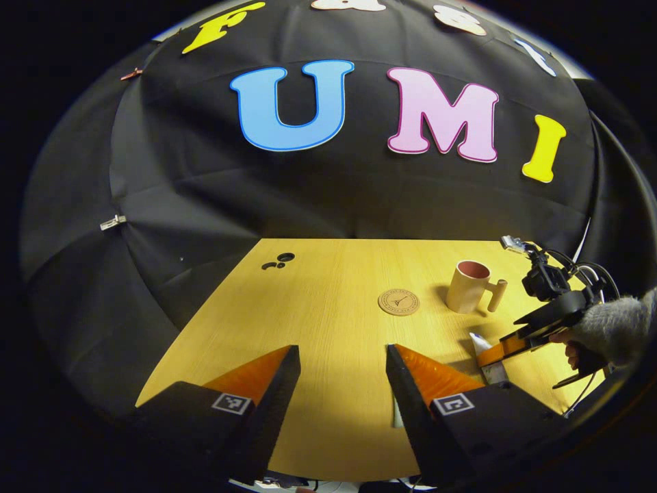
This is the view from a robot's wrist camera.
At what distance from the camera does the spot at [333, 257] appear? Answer: around 64.8 cm
Give me the difference in range between the spot at [491, 218] and the spot at [406, 355], the first being farther. Answer: around 50.1 cm
How far back from the spot at [375, 98] is the spot at [273, 200] along the optical axis? Answer: around 21.6 cm
